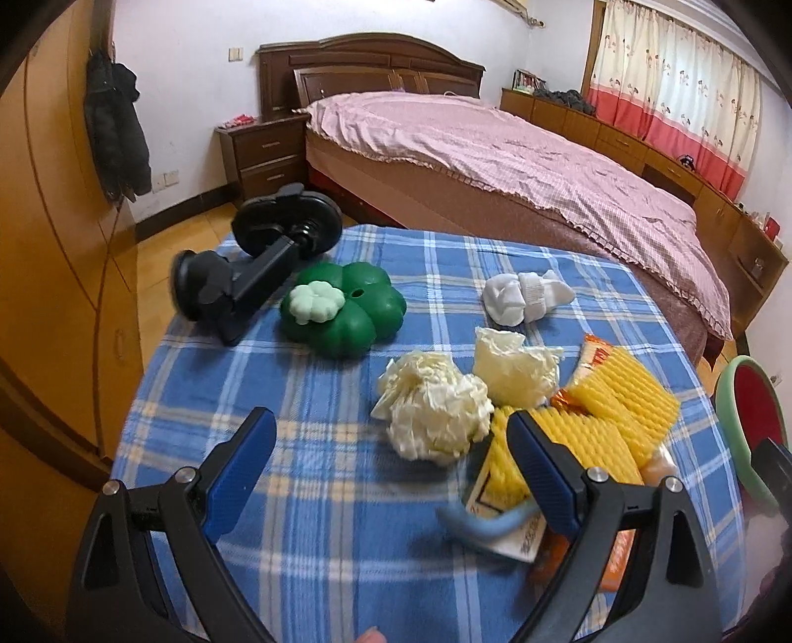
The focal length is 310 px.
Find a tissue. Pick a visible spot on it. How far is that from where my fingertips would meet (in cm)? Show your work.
Where the fingertips would meet: at (392, 406), depth ~ 13.1 cm
Tissue: at (435, 409), depth ~ 14.5 cm
Ahead = object depth - fingertip depth = 14.5 - 13.1 = 1.4 cm
Right of the fingertips ~ 2.1 cm
Down from the fingertips ~ 0.6 cm
Distance = sqrt(ahead**2 + right**2 + down**2) = sqrt(1.4**2 + 2.1**2 + 0.6**2) = 2.6 cm
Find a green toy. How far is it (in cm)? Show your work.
Pixel: (372, 311)
Opposite edges: (280, 311), (406, 308)
Size in pixels = sqrt((406 - 280)**2 + (311 - 308)**2) = 126 px
Real size ~ 9.4 cm
Depth = focal length * real size / size in pixels = 310 * 9.4 / 126 = 23.1 cm
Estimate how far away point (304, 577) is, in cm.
11.5
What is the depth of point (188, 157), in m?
1.239
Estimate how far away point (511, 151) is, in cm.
103.5
